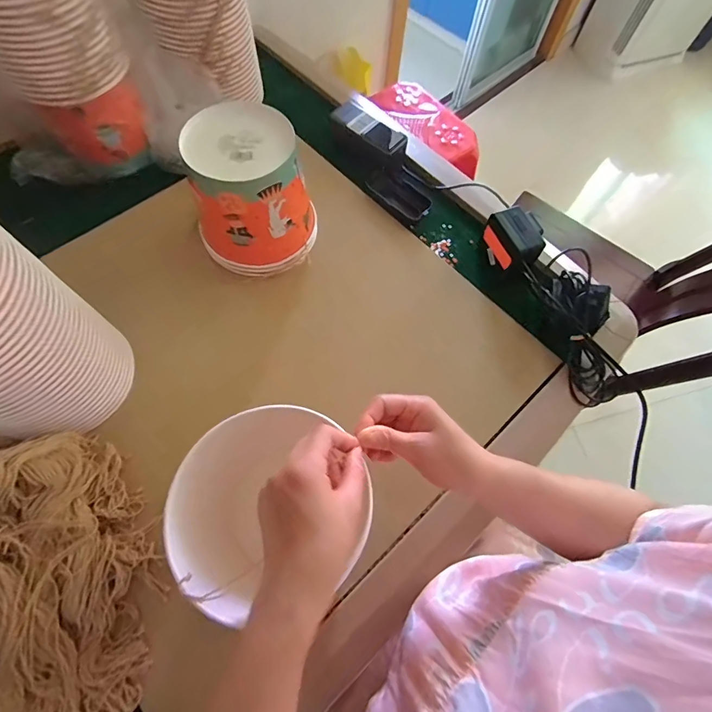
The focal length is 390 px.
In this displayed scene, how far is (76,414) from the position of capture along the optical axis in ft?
1.364

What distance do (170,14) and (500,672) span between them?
0.831 meters

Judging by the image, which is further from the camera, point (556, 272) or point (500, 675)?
point (556, 272)

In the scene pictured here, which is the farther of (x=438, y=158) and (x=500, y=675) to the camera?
(x=438, y=158)

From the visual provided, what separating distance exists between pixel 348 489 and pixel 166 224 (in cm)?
52.2

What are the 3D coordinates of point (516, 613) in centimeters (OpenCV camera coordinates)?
(12.9, 20.7, 31.4)

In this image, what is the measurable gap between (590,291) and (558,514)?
28.9cm

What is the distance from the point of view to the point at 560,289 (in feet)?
1.732

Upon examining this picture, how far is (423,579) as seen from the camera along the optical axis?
0.458 meters

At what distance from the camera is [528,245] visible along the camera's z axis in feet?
1.722

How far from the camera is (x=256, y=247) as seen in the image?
50.9cm

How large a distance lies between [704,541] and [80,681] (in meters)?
0.521

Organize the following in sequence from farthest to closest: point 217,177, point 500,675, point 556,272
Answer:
point 556,272
point 217,177
point 500,675

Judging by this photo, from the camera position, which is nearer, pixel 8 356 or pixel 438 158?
pixel 8 356

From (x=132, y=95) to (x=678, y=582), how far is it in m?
0.805

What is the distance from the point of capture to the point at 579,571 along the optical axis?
0.313 m

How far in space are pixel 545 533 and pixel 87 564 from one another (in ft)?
1.446

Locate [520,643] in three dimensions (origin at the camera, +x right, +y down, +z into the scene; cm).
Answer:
(12.2, 21.3, 29.0)

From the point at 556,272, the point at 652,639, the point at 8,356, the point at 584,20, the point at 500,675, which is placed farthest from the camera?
the point at 584,20

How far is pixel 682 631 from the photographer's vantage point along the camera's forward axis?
0.749 feet

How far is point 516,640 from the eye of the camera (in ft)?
0.968

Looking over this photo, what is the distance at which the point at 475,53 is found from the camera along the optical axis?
5.839 ft

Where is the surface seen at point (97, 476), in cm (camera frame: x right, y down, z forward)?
(-27.9, 13.0, 42.3)
